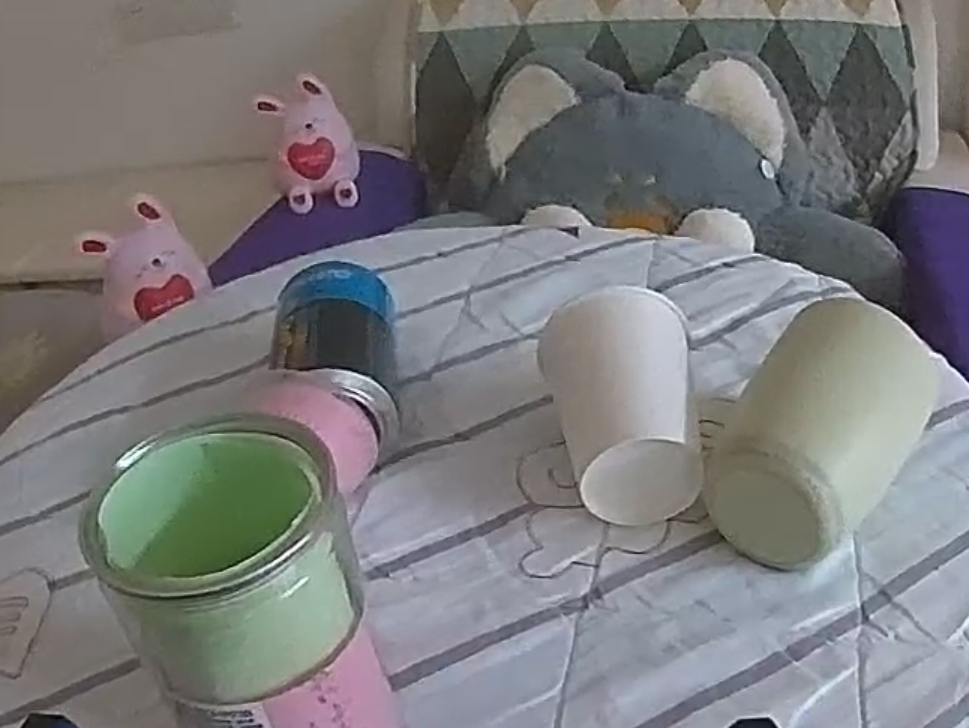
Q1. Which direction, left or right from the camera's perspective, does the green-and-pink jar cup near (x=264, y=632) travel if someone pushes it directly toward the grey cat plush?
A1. right

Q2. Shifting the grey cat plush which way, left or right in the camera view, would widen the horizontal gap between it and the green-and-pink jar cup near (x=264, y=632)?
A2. right

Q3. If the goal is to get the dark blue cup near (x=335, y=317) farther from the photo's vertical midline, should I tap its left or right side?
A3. right

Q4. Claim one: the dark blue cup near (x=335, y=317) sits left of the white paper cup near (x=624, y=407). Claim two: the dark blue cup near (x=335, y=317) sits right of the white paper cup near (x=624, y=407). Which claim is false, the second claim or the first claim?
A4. the second claim

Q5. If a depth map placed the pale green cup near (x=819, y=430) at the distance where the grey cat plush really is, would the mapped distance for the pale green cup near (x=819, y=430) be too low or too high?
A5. too high

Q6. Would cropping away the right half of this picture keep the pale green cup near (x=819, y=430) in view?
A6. no

